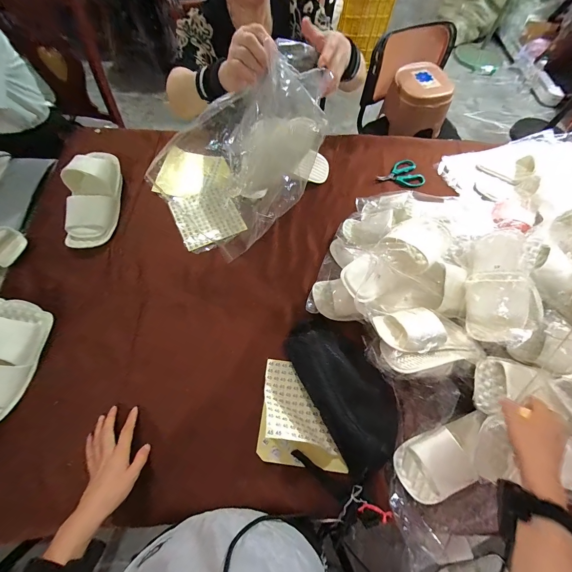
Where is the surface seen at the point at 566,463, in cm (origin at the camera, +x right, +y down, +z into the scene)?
(48.7, 30.8, 48.2)

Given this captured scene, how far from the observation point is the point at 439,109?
1.290m

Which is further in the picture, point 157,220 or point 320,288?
point 157,220

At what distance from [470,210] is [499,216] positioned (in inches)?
3.60

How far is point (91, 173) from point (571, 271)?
3.573 ft

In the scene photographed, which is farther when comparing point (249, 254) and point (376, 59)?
point (376, 59)

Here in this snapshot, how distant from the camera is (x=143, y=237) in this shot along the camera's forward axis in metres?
0.710

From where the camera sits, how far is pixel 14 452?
511mm

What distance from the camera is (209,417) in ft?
1.958

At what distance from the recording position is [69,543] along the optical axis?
0.356 meters

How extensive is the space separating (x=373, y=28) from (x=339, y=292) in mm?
2437

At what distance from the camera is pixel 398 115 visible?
4.407 ft

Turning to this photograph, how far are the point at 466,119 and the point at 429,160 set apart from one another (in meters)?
1.930

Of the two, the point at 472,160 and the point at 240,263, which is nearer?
the point at 240,263

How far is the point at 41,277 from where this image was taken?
0.626 meters

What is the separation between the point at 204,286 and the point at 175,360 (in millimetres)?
186

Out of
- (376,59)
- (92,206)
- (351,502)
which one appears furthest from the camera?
(376,59)

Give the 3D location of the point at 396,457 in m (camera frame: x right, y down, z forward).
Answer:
(0.197, 0.306, 0.495)

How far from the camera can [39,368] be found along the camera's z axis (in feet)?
1.758

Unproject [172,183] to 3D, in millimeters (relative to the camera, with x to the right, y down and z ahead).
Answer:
(-306, -276, 746)

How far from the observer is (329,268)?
667 millimetres

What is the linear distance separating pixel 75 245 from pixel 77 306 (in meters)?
0.139

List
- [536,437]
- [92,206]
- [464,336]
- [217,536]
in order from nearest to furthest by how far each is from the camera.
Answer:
1. [217,536]
2. [536,437]
3. [464,336]
4. [92,206]
